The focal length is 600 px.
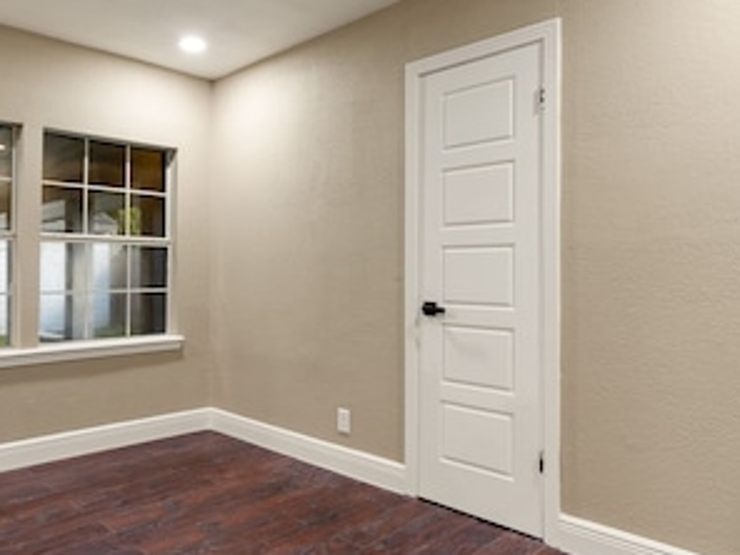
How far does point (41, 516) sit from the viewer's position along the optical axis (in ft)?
8.96

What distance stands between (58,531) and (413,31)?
305 centimetres

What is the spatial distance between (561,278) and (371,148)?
1.34 m

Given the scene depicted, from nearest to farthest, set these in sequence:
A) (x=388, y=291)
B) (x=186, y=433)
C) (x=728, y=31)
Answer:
(x=728, y=31), (x=388, y=291), (x=186, y=433)

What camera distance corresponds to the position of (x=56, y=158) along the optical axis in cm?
371

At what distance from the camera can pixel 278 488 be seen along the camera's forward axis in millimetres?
3246

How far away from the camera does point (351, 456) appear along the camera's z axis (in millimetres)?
3502

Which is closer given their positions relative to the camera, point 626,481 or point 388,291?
point 626,481

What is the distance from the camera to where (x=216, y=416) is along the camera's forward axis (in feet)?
14.3

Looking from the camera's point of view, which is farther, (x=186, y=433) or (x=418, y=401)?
(x=186, y=433)

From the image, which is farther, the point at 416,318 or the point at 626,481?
the point at 416,318

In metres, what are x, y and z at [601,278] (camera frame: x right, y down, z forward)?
(0.93, 0.01, 2.65)

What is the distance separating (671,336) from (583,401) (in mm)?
437

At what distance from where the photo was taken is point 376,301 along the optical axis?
346 centimetres

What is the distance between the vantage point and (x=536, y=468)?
9.17 feet

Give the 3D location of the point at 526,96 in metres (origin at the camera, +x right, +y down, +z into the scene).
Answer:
(0.68, -0.82, 2.85)

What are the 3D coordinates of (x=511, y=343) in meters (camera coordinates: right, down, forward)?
(0.62, 0.31, 2.90)

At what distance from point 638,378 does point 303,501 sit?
168 cm

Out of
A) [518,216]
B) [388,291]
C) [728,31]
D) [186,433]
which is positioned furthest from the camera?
[186,433]

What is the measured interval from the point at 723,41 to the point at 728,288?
2.96ft

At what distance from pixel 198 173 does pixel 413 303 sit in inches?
83.4

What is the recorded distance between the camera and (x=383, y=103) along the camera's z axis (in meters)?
3.43

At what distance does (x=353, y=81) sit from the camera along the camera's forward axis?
358 cm
